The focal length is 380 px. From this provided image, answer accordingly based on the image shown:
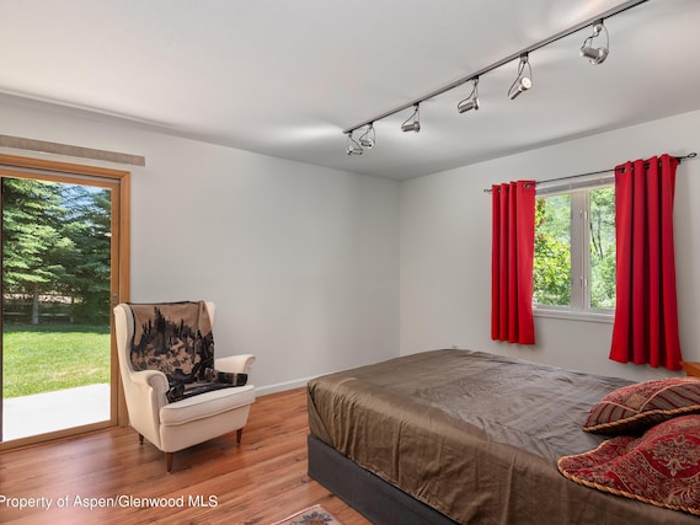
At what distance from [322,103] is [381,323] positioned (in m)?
3.13

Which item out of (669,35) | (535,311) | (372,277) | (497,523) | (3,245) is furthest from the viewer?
(372,277)

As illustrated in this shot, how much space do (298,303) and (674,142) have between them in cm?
365

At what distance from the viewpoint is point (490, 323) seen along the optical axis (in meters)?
4.26

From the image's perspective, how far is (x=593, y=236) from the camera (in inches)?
141

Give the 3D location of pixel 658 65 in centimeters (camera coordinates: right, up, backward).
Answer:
(180, 115, -227)

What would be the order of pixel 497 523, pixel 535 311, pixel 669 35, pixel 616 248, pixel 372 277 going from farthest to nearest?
pixel 372 277 → pixel 535 311 → pixel 616 248 → pixel 669 35 → pixel 497 523

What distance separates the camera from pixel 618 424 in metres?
1.54

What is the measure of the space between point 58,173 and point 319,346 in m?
2.99

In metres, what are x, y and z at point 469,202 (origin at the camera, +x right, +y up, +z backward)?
(1.38, 0.70, -4.47)

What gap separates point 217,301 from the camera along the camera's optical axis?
12.1 feet

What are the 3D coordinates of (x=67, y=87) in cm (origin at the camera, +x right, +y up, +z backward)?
(-186, 115, -246)

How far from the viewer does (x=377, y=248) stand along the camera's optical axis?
5057mm

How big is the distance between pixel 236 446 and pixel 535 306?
10.2ft

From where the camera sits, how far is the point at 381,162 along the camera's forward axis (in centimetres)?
436

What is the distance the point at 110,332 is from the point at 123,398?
0.57 m

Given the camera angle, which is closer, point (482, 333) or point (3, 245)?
point (3, 245)

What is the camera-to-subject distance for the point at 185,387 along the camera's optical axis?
2788 millimetres

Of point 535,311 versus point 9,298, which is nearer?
point 9,298

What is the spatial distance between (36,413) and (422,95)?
12.3 feet

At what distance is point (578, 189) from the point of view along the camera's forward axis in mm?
3635

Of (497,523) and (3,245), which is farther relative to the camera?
(3,245)

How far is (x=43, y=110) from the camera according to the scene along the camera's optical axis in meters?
2.83
